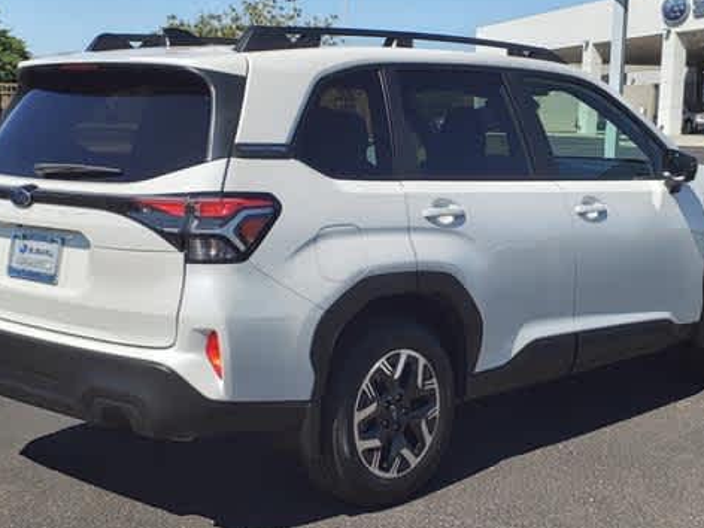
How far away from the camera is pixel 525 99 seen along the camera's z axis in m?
4.88

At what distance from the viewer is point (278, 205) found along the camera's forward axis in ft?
12.3

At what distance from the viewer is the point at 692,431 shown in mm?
5297

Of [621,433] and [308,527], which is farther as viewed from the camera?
[621,433]

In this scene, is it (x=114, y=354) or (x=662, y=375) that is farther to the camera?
(x=662, y=375)

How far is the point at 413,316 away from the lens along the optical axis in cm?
437

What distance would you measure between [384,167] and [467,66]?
798 mm

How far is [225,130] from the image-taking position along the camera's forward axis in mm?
3745

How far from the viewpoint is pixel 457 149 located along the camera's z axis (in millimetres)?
4566

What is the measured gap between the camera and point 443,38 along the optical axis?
4.74m

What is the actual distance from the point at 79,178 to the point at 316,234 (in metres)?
0.90

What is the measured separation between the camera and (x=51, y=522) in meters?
4.20

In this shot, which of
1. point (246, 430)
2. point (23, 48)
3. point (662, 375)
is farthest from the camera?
point (23, 48)

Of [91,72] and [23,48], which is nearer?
[91,72]

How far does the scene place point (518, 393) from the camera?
20.1 ft

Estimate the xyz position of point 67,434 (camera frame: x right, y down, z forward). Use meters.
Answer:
(-1.45, 0.87, 5.42)

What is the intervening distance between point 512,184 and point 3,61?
5166cm

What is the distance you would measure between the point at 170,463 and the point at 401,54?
2.14 metres

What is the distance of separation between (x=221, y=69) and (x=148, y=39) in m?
1.15

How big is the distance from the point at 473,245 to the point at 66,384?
5.62 feet

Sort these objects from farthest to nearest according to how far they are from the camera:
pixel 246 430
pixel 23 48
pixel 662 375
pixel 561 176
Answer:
pixel 23 48, pixel 662 375, pixel 561 176, pixel 246 430

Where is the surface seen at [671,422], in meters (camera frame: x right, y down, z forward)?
(1.66, 0.82, 5.46)

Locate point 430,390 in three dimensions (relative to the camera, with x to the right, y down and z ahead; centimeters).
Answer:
(32, 52, 435)
